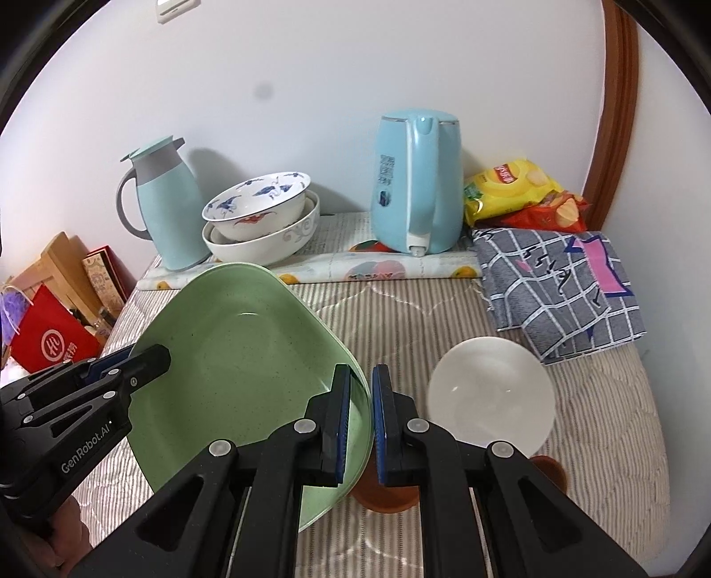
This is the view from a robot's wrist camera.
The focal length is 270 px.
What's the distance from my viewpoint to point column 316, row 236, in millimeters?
Estimated at 454 millimeters.
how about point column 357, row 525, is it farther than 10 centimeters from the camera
Yep
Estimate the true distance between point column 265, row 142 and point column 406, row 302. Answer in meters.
Somewhere around 0.365 meters.
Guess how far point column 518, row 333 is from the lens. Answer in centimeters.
30.1 centimeters, roughly.
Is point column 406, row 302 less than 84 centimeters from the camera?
Yep
